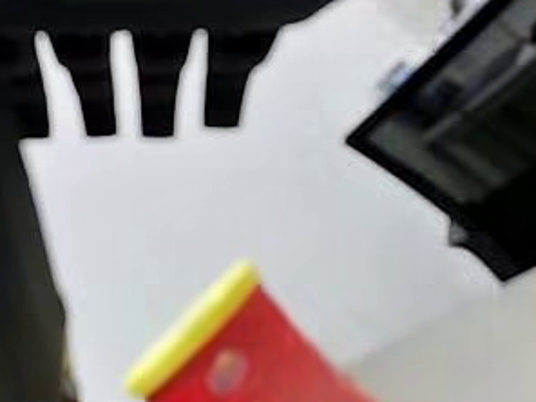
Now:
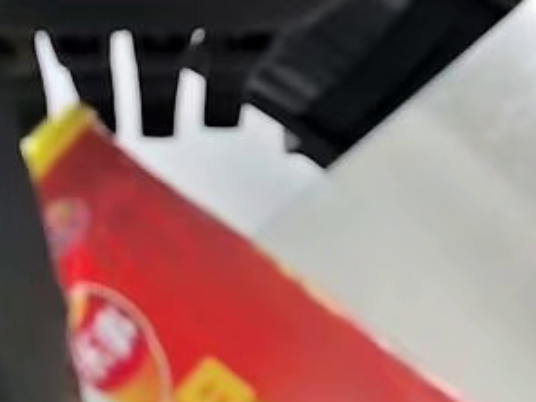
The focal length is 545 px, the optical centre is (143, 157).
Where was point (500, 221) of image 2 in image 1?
out of view
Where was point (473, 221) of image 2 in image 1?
out of view
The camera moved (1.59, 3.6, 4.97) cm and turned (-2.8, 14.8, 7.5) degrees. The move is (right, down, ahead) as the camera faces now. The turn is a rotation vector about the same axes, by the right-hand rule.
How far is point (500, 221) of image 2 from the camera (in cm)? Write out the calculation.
Same point in image 1: out of view, so can't triangulate
Depth by eye ≈ 28.2 cm
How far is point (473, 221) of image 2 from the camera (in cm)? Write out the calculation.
Same point in image 1: out of view, so can't triangulate
Depth by eye ≈ 30.1 cm
